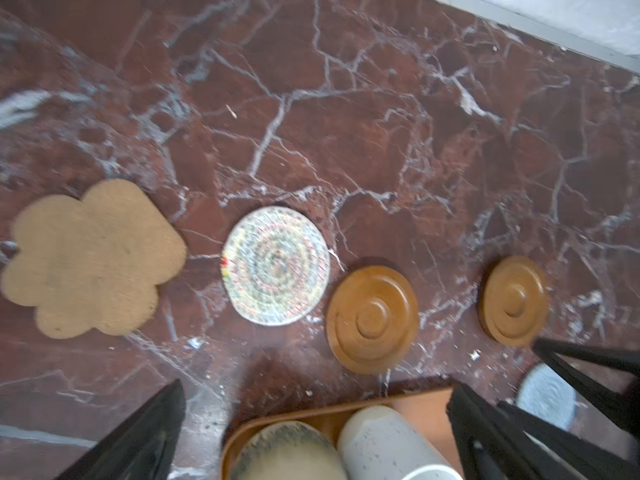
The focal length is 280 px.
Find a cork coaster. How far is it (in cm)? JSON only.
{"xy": [101, 247], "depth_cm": 22.4}
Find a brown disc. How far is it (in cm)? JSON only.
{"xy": [372, 309], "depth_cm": 29.8}
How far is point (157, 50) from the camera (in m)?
0.238
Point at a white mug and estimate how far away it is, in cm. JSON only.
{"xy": [388, 457], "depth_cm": 22.5}
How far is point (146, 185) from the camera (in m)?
0.238
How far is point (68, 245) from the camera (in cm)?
21.8
